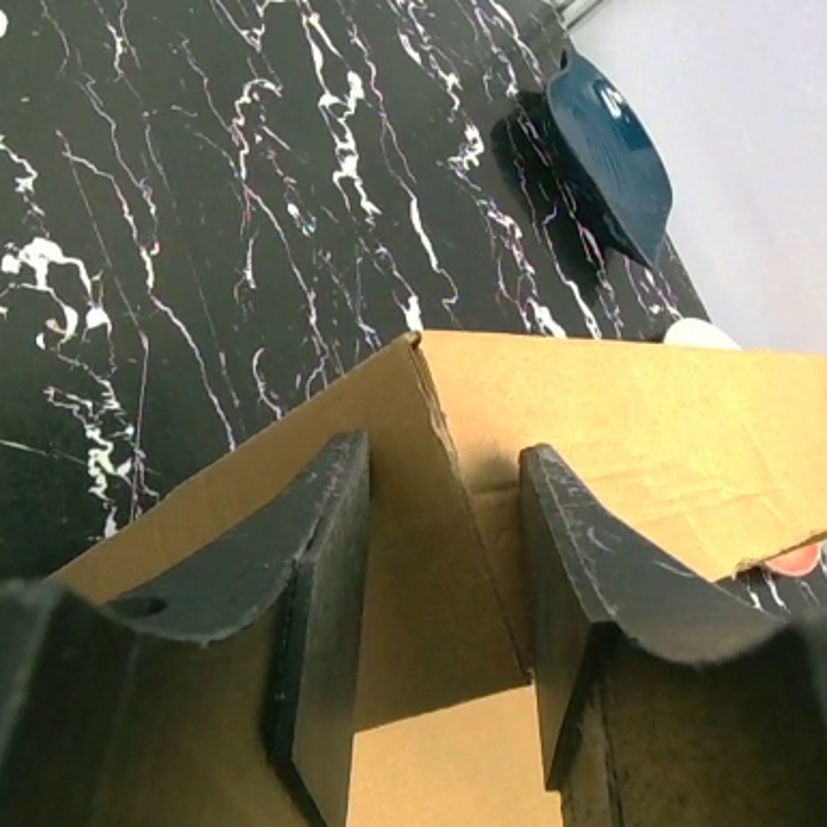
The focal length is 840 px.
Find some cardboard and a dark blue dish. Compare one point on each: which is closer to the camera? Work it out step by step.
Cardboard: at (722, 454), depth ≈ 20.7 cm
Dark blue dish: at (613, 166), depth ≈ 69.2 cm
Depths: 20.7 < 69.2
Closer to the camera: cardboard
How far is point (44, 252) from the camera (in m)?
0.31
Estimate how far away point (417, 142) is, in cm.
52.6
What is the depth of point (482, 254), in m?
0.52
